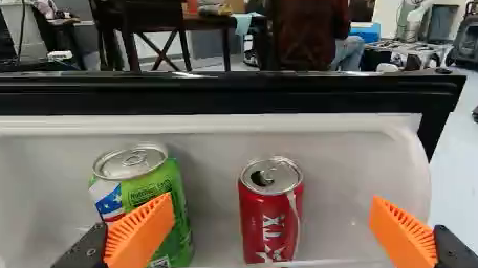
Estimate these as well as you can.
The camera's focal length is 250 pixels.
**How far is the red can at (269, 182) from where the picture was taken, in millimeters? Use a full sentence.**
The range from the camera to the red can at (269, 182) is 206mm.

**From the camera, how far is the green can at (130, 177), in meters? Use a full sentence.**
The green can at (130, 177) has a depth from the camera of 0.174m.

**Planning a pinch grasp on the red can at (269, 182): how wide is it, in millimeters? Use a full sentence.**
The width of the red can at (269, 182) is 51mm.

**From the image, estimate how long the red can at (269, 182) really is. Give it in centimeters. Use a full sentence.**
The longest measurement of the red can at (269, 182) is around 8.9cm.

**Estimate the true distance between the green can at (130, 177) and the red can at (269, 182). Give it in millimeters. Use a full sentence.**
The distance from the green can at (130, 177) to the red can at (269, 182) is 102mm.

